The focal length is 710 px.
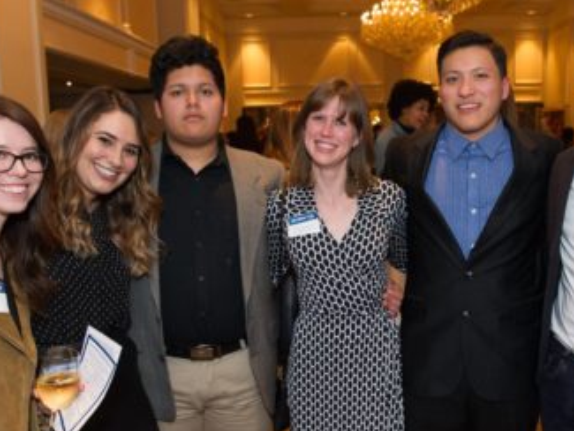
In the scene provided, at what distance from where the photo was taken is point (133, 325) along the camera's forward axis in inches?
84.8

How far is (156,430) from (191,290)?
0.42 m

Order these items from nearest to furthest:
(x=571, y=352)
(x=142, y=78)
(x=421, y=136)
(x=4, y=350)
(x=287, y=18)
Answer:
(x=4, y=350)
(x=571, y=352)
(x=421, y=136)
(x=142, y=78)
(x=287, y=18)

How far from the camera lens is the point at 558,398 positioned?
2036mm

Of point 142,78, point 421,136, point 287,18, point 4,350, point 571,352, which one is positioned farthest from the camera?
point 287,18

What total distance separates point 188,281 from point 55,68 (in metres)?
5.77

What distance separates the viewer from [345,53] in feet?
50.2

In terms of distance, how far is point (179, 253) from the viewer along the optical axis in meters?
2.21

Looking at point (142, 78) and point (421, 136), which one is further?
point (142, 78)

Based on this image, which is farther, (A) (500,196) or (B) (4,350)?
(A) (500,196)

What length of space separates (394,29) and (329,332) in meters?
9.07

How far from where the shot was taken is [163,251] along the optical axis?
2.18 metres

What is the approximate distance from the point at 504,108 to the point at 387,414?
43.4 inches

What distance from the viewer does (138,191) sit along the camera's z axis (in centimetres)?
211

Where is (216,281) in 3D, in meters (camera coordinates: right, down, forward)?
(-0.21, 0.20, 2.20)

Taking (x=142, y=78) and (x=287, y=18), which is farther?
(x=287, y=18)

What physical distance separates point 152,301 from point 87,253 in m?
0.32

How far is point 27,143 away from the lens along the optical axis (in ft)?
5.23

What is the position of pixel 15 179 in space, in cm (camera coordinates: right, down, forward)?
(-56, -7, 157)

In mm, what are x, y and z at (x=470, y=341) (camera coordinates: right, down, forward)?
(553, 380, 2089)

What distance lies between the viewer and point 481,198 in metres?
2.15

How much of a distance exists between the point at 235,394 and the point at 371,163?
32.8 inches

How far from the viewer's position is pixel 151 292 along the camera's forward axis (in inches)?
84.7
